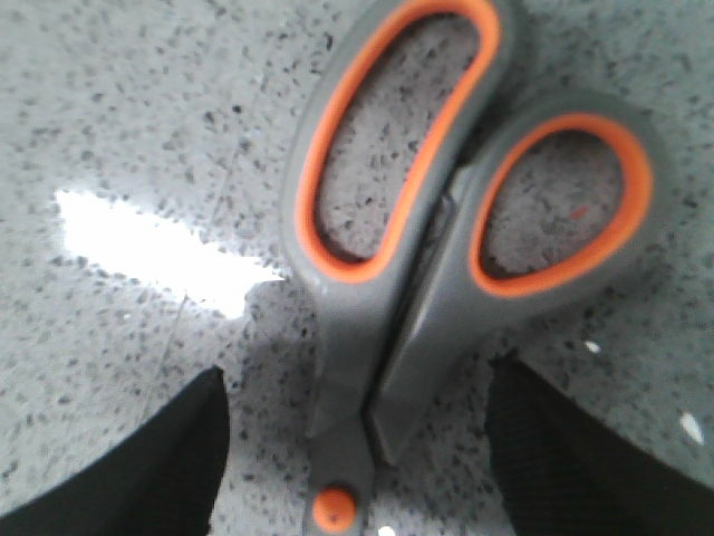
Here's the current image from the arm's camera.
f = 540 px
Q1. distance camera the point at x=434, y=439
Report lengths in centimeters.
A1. 13.4

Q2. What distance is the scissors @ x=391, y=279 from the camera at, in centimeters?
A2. 11.9

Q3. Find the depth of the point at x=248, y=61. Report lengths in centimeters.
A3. 12.6

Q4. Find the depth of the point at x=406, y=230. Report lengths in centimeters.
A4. 11.8

